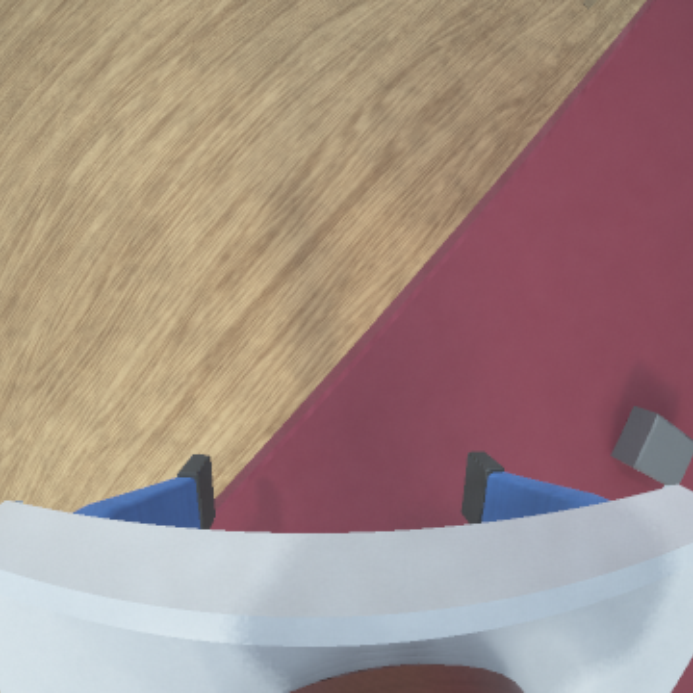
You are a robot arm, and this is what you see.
the surface at x=553, y=430 distance from lens - 19.0 cm
the block at x=655, y=447 lateral offset from the gripper axis - Right by 17.5 cm
TCP line-up move for the surface at x=601, y=258 - Right by 14.2 cm, then up by 8.8 cm
the surface at x=499, y=451 offset from gripper (L/R) - Right by 8.3 cm
the block at x=655, y=447 distance to camera - 17.1 cm
L/R of the surface at x=553, y=430 w.r.t. gripper - Right
tool tip to the surface at x=601, y=258 along axis - 5.6 cm
